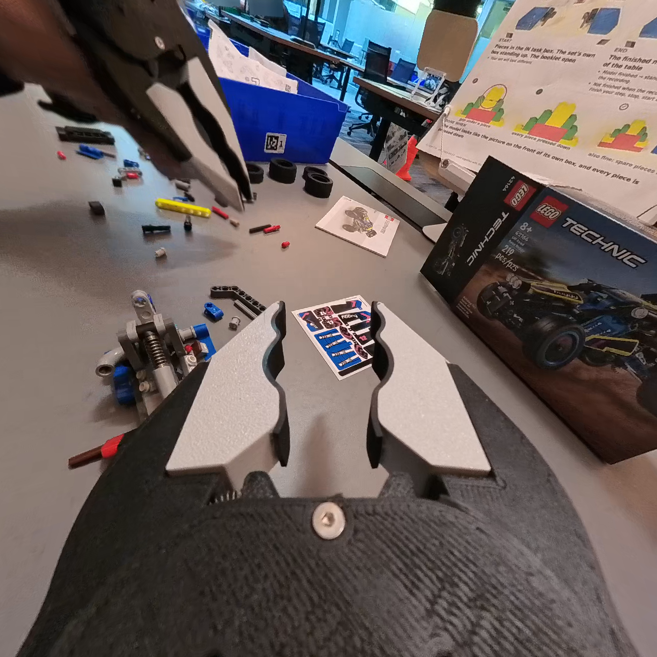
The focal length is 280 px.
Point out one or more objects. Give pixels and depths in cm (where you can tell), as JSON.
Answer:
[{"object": "yellow beam", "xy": [183, 207], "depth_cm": 30.4}, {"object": "small blue connector", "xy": [213, 310], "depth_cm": 21.7}, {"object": "sticker sheet", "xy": [337, 337], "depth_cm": 24.5}, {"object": "black bent beam", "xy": [234, 294], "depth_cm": 23.9}, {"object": "blue bin", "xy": [284, 121], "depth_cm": 45.1}, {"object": "red bush", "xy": [111, 448]}]

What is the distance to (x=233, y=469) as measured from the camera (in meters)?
0.063

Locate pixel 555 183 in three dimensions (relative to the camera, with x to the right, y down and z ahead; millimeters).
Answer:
(206, -131, 251)

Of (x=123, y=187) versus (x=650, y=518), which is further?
(x=123, y=187)

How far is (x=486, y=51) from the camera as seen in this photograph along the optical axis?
1.196 ft

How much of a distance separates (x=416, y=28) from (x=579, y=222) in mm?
6812

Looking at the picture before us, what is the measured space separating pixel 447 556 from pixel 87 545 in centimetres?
6.3

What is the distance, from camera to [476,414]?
0.243ft

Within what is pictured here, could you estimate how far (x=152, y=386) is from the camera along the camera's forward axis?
5.80 inches

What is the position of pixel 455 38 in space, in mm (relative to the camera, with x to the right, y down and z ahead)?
(667, -1519, 1443)

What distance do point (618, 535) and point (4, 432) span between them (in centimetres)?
37.5

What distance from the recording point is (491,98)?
1.164 ft

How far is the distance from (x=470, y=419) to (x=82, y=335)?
0.228 meters

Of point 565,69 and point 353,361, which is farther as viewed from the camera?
point 565,69

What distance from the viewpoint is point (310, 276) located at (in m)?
0.296

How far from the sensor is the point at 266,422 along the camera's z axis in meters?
0.072

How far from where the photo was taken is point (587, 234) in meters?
0.212

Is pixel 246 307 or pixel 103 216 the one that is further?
pixel 103 216
